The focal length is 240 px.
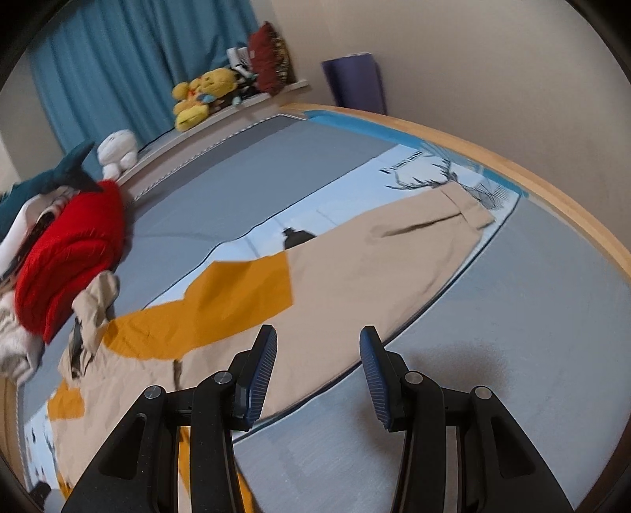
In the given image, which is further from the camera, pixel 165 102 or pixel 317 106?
pixel 165 102

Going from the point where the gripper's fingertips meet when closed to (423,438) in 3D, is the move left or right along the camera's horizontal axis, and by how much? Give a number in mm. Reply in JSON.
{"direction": "right", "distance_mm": 28}

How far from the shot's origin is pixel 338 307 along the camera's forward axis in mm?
294

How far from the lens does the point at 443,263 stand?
294 mm

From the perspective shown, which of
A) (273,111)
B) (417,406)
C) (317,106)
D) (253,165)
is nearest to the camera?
(417,406)

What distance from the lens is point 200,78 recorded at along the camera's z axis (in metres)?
0.816

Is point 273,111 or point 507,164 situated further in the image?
point 273,111

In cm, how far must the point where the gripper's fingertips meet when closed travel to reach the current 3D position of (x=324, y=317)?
16.2

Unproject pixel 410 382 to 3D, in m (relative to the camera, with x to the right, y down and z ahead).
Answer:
(0.033, 0.040, 0.073)

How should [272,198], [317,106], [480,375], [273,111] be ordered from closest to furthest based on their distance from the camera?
[480,375] < [272,198] < [317,106] < [273,111]

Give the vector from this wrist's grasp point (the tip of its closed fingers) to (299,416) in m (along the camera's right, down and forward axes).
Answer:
(-0.019, 0.124, 0.095)

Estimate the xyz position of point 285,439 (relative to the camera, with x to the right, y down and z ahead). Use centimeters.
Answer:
(-3.2, 18.3, 21.0)

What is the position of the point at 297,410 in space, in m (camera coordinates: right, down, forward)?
(-0.020, 0.155, 0.230)

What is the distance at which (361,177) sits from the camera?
1.527ft

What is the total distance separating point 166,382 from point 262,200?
15.86 inches

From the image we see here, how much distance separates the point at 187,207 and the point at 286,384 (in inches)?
23.00

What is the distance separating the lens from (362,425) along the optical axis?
20.4 cm

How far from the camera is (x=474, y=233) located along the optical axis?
302 millimetres

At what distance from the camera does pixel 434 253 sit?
0.308 meters

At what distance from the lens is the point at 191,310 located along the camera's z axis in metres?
0.302

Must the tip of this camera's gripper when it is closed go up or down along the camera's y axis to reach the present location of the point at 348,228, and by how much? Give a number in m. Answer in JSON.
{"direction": "up", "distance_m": 0.096}

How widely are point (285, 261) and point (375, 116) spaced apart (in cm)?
51.9

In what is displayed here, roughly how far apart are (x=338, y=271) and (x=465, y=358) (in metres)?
0.199

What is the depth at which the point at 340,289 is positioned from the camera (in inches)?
12.19

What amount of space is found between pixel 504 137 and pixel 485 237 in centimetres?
59.7

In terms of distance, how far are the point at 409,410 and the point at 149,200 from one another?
106.5 cm
